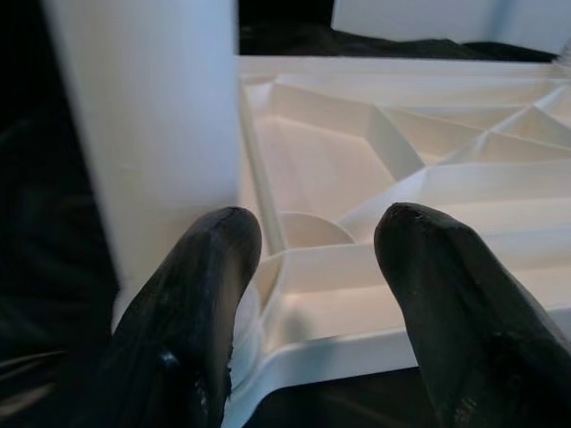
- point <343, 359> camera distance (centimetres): 17
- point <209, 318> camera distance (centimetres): 6
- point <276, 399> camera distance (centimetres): 17
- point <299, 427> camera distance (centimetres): 16
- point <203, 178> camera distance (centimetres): 10
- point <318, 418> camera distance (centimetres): 17
